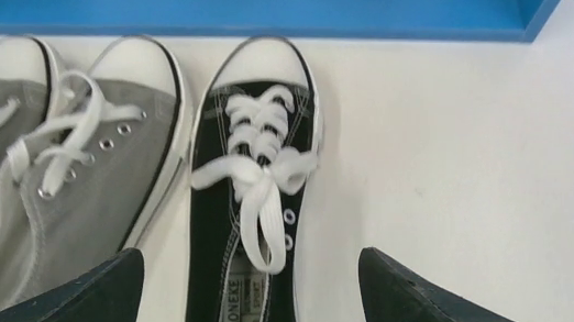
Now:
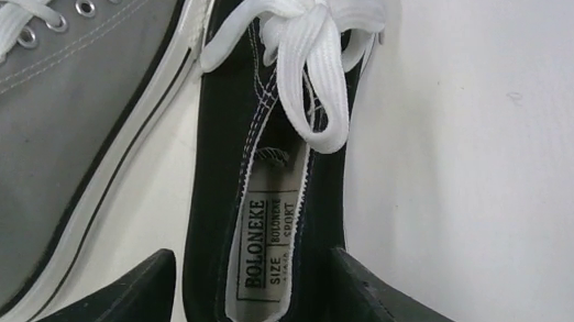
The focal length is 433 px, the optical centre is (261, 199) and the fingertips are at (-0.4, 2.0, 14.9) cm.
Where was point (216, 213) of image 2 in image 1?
[205, 303]
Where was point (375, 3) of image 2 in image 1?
[309, 155]
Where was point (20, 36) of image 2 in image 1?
[65, 176]
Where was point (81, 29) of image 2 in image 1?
[104, 160]
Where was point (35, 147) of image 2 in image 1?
[78, 253]
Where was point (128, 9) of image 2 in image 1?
[135, 138]
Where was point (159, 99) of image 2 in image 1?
[161, 198]
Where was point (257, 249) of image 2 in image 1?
[235, 317]
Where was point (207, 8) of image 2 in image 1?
[193, 125]
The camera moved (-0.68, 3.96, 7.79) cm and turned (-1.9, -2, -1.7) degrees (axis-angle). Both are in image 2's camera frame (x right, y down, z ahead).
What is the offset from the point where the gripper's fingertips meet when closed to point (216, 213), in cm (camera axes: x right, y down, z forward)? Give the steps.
Match in image 1: (205, 303)
Lens distortion: small
With the camera's turn undone = (205, 303) rotated by (1.9, 2, 1.7) degrees = (218, 286)
Shift in y = 286 - 213 = 73 px
Pixels from centre = 286 - 199 = 87 px
Depth = (focal length × move down - pixels from centre × move ahead) / shift = (433 × 3.96 - 87 × 7.79) / 73 = (1714.68 - 677.73) / 73 = 1036.95 / 73 = 14.2 cm
Right of the camera = (x - centre x) × depth / focal length = (216 - 261) × 14.2 / 433 = -1.5 cm
Down from the camera = (y - centre y) × depth / focal length = (213 - 199) × 14.2 / 433 = 0.5 cm
From the fingertips = (right, down, depth) - fingertips = (-1.5, 0.5, 14.2) - (-0.4, 2.0, 14.9) = (-1.1, -1.5, -0.7) cm
Is that point where the fingertips would close? maybe
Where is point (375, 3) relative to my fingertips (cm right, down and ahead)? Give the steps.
Match in image 1: (309, 155)
Lens distortion: small
With the camera's turn undone = (309, 155) rotated by (1.9, 2, 1.7) degrees = (326, 142)
Shift in y = 142 - 3 = 139 px
Pixels from centre = 142 - 199 = -57 px
Depth = (focal length × move down - pixels from centre × move ahead) / shift = (433 × 3.96 - (-57) × 7.79) / 139 = (1714.68 - (-444.03)) / 139 = 2158.71 / 139 = 15.5 cm
Right of the camera = (x - centre x) × depth / focal length = (375 - 261) × 15.5 / 433 = 4.1 cm
Down from the camera = (y - centre y) × depth / focal length = (3 - 199) × 15.5 / 433 = -7.0 cm
From the fingertips = (right, down, depth) - fingertips = (4.1, -7.0, 15.5) - (-0.4, 2.0, 14.9) = (4.5, -9.0, 0.6) cm
Is that point where the fingertips would close? no
